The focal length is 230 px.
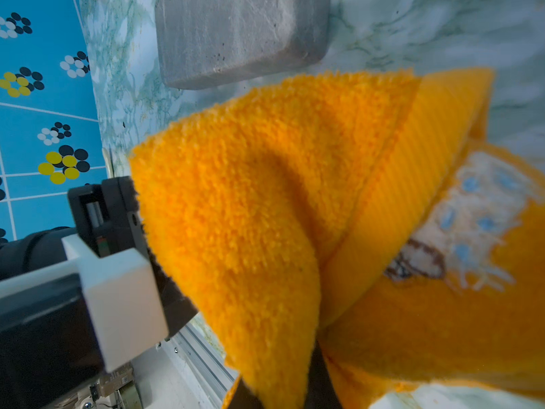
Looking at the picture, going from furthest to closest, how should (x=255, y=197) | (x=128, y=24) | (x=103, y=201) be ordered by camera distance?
(x=128, y=24), (x=103, y=201), (x=255, y=197)

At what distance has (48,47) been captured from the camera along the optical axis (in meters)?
0.517

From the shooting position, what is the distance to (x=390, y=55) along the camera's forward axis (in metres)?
0.113

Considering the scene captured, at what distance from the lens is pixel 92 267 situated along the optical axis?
8.1 cm

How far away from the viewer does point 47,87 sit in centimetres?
52.5

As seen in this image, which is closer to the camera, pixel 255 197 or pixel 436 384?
pixel 255 197

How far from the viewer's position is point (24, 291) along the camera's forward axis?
70 mm

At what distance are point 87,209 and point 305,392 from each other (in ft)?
0.517

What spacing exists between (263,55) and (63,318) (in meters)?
0.138

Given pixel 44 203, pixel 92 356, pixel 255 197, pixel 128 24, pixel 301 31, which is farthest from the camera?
pixel 44 203

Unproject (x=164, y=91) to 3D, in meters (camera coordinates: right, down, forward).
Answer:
(-0.132, -0.128, 0.275)

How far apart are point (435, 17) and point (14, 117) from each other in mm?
760

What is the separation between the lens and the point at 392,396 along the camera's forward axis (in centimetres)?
13.8

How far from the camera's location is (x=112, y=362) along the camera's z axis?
0.080 meters

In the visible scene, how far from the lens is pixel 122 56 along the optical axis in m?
0.361

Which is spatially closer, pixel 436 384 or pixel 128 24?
pixel 436 384

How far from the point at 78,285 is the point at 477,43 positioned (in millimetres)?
170

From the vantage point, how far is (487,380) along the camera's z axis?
85 mm

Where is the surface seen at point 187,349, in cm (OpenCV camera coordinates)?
(-13.0, 20.6, 35.3)

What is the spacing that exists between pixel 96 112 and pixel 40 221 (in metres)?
0.280

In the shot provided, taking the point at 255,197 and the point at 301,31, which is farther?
the point at 301,31

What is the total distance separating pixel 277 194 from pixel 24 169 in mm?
734

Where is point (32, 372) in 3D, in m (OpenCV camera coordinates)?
(-0.071, 0.046, 0.068)
